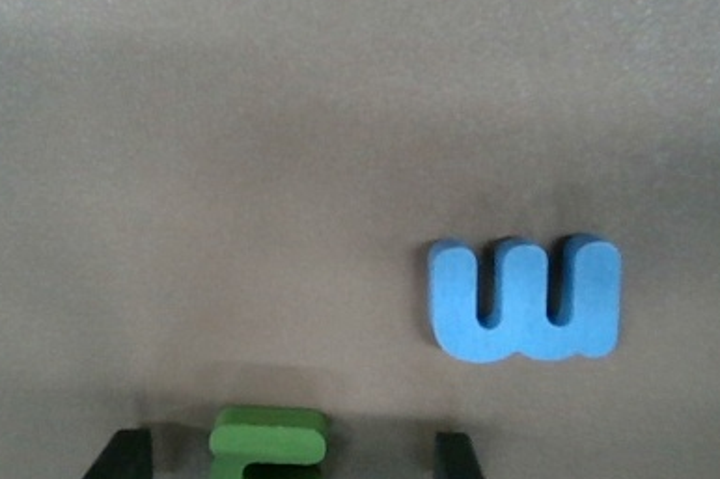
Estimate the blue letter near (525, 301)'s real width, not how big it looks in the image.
2.3 cm.
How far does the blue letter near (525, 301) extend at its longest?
3.7 cm.
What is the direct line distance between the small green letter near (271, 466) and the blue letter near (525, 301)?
6.5 cm.
